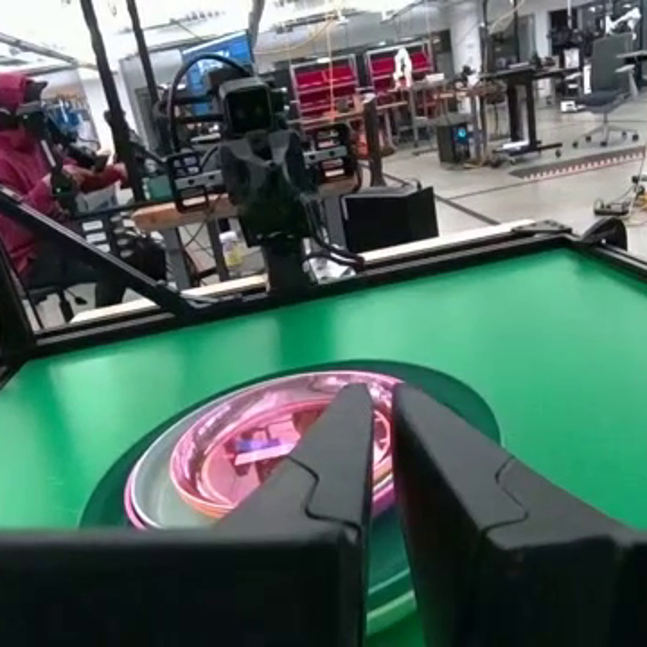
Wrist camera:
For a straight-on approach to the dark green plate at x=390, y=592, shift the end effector 0.02 m to the right and 0.14 m down.
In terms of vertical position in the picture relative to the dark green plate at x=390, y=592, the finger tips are further up.
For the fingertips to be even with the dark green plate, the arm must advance 0.10 m.
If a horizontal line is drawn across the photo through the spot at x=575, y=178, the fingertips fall below it.
